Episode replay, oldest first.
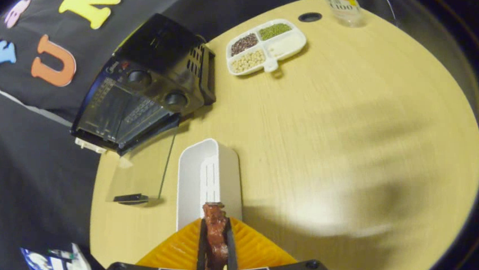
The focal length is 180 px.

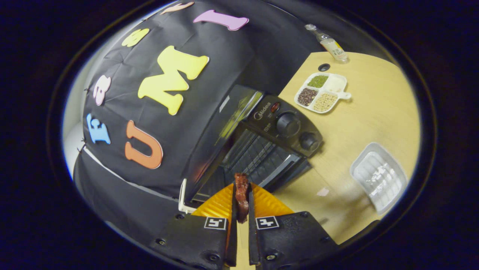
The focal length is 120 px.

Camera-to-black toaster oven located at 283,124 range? Roughly 15.5 cm.
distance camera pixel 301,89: Roughly 35.7 cm.
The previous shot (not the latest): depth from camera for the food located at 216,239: It's 10.6 cm away.
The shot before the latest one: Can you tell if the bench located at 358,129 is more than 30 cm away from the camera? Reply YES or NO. NO
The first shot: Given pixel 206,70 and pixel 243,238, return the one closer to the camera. Pixel 243,238 is the nearer one.
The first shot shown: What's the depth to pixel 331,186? 16.1 cm, roughly.
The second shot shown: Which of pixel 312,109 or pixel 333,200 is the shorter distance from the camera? Pretty sure it's pixel 333,200.
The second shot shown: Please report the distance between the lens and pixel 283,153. Looks like 27.0 cm.
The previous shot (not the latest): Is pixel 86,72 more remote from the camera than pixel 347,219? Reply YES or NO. YES
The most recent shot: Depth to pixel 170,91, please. The depth is 46.3 cm.
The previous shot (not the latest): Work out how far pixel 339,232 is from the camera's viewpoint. 12.9 cm, roughly.
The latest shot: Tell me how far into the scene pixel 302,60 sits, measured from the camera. Close to 48.1 cm.
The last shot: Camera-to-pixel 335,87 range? Estimated at 23.2 cm.
